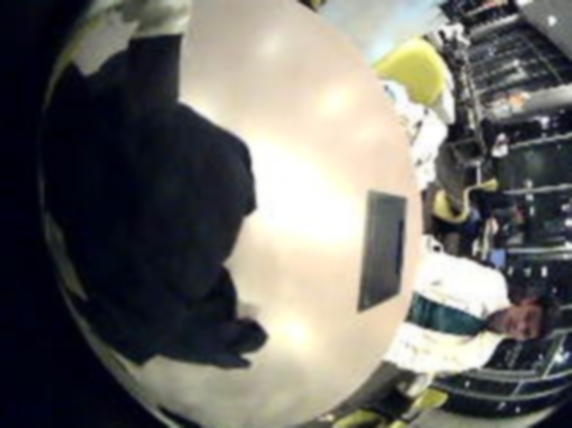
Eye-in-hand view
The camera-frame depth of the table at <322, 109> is 233 millimetres.
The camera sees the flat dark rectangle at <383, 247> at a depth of 305 millimetres.
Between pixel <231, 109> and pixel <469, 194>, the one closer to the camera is pixel <231, 109>.
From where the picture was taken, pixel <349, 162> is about 262 millimetres away.
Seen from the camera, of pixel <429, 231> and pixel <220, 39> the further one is pixel <429, 231>.
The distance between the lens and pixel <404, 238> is 332 millimetres.
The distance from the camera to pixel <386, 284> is 317 millimetres.
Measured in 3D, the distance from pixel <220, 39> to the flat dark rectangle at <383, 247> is 443 millimetres.
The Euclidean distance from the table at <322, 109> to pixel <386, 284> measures 360 millimetres.
